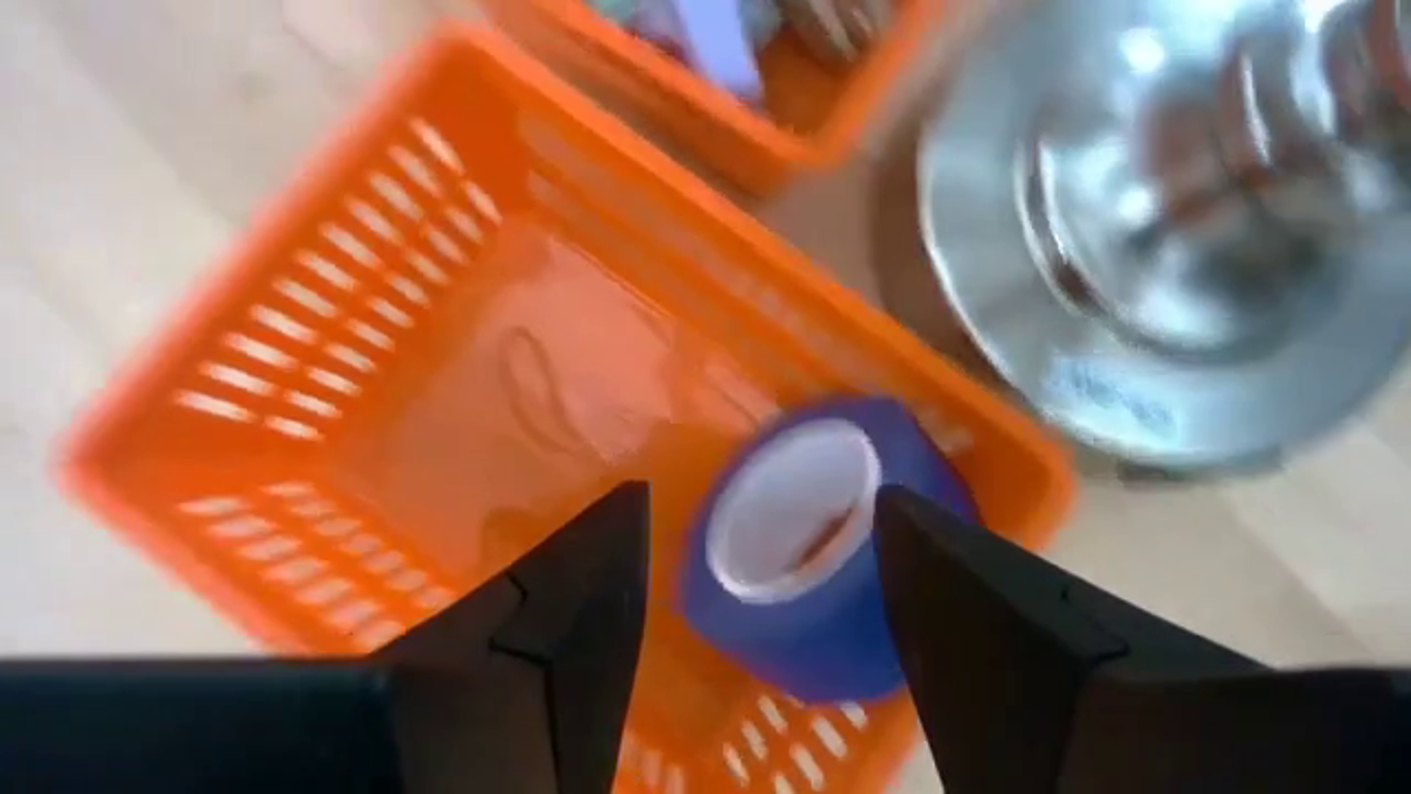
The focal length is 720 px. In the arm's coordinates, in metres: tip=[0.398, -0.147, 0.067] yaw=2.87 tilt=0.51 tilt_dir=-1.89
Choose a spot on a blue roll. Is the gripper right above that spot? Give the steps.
Blue roll: at (781, 585)
Going straight down, the gripper lands at: (750, 514)
Gap right in the image ≈ 0.004 m
Gap up in the image ≈ -0.012 m
Image right, in the arm's axes = (cos(yaw), sin(yaw)) = (cos(2.87), sin(2.87)) = (-0.963, 0.268)
Image up, in the arm's axes = (-sin(yaw), cos(yaw)) = (-0.268, -0.963)
Move = gap right * image right + gap up * image up = 0.004 * (-0.963, 0.268) + (-0.012) * (-0.268, -0.963) = (-0.001, 0.013) m
New position = tip + move = (0.398, -0.147) + (-0.001, 0.013) = (0.397, -0.134) m
Length of the move = sqrt((-0.001)^2 + 0.013^2) = 0.013 m
Lined up (within 0.02 m)? 0.013 < 0.02, so yes
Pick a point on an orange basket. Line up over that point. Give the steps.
Orange basket: at (501, 327)
Going straight down, the gripper lands at: (750, 514)
Gap right in the image ≈ -0.061 m
Gap up in the image ≈ 0.048 m
Image right, in the arm's axes = (cos(yaw), sin(yaw)) = (cos(2.87), sin(2.87)) = (-0.963, 0.268)
Image up, in the arm's axes = (-sin(yaw), cos(yaw)) = (-0.268, -0.963)
Move = gap right * image right + gap up * image up = -0.061 * (-0.963, 0.268) + 0.048 * (-0.268, -0.963) = (0.046, -0.063) m
New position = tip + move = (0.398, -0.147) + (0.046, -0.063) = (0.444, -0.210) m
Length of the move = sqrt(0.046^2 + (-0.063)^2) = 0.078 m
Lined up already (within 0.02 m)? 0.078 >= 0.02, so no
